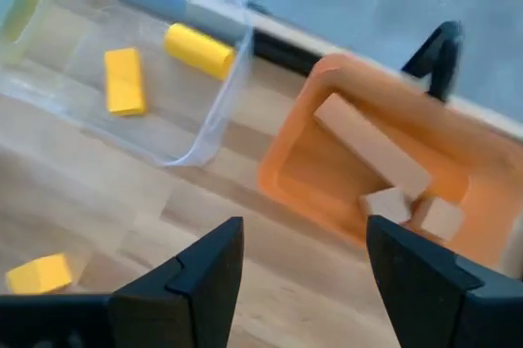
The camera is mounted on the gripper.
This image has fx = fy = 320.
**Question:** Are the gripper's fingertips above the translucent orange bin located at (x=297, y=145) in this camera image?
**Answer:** No

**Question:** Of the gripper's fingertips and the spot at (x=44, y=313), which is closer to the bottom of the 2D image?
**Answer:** The spot at (x=44, y=313)

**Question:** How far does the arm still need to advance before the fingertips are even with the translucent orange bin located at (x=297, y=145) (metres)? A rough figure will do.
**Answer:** About 0.20 metres

